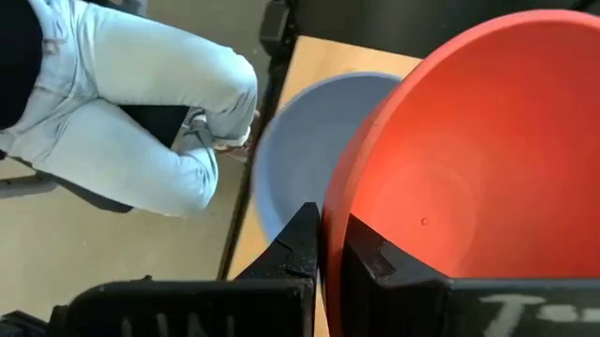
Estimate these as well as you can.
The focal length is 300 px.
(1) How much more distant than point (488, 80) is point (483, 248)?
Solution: 0.028 meters
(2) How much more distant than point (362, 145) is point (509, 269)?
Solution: 0.060 meters
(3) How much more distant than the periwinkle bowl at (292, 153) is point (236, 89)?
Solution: 0.455 meters
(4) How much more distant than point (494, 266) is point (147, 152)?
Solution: 0.488 meters
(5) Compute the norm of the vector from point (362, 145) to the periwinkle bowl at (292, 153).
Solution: 0.150 meters
